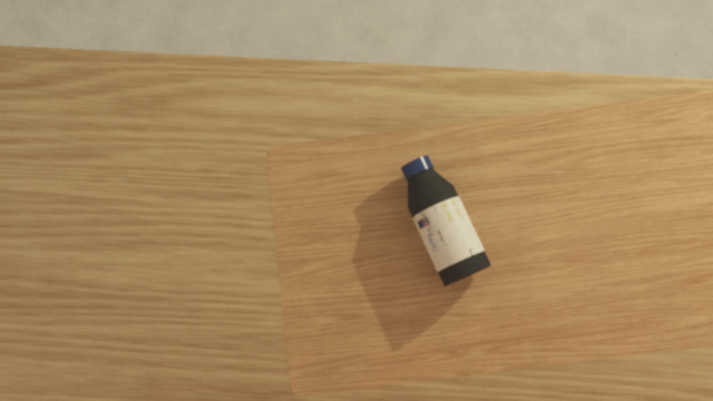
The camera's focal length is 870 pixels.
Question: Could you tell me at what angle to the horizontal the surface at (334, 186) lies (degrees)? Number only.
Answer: 0

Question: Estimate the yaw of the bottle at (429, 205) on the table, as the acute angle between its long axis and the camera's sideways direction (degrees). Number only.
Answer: 66

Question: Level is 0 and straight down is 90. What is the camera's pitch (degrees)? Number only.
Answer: 81

